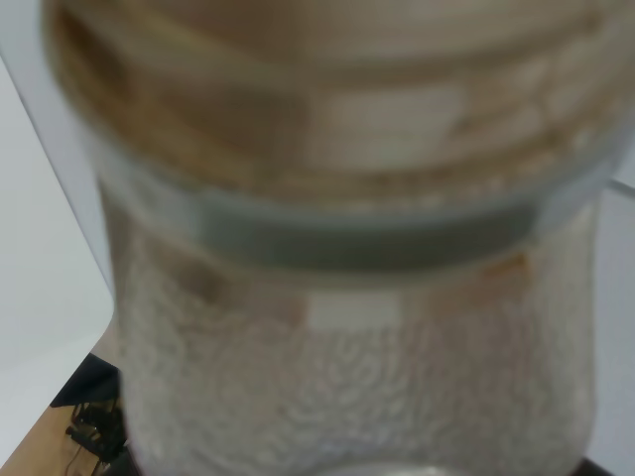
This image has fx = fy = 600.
Query: what is distance of point (74, 313) to the camera
Result: 0.423 metres
Query: What's the camera's distance to point (65, 369)?
Result: 0.448 metres
Query: Estimate how far point (65, 369) lies from point (30, 361) in the physical scene.
Result: 0.055 metres
Query: What's the camera's distance to point (19, 263)?
Result: 0.340 metres
Query: how far point (24, 348) from point (74, 313)
Result: 0.047 metres
Query: What's the z-distance of point (26, 341) from the camera?
Result: 0.382 metres
Query: What is the distance between the camera and point (30, 260)?
Result: 0.349 metres
Query: Could you work out the distance between point (26, 341) and point (19, 263)?
Result: 0.067 metres
